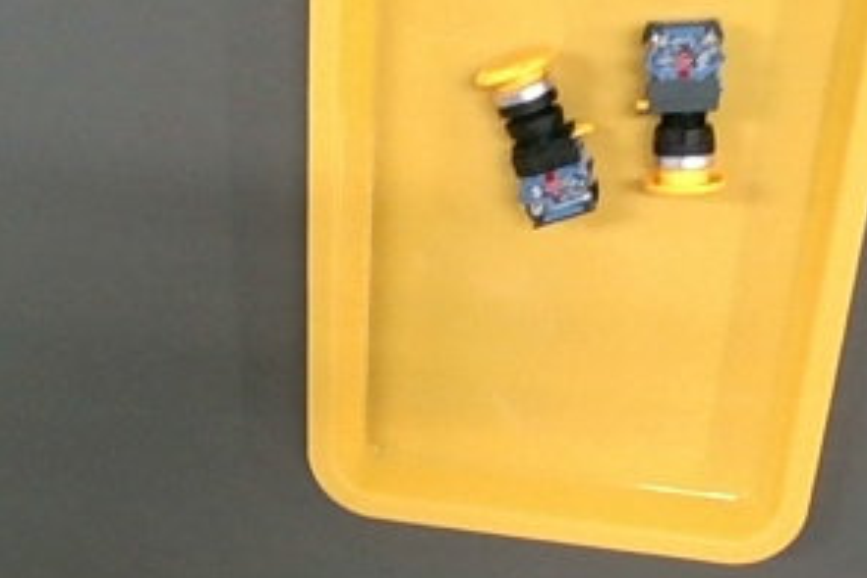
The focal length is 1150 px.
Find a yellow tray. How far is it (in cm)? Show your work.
Location: (611, 378)
Edges: (310, 180), (861, 238)
Size in the image = √((861 − 310)² + (238 − 180)²) = 554 px
Actual size ≈ 26.7 cm
Distance = focal length × actual size ÷ size in the image = 1150 × 26.7 ÷ 554 = 55.4 cm
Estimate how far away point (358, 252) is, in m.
0.585
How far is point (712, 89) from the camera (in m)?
0.514
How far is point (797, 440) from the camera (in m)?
0.585
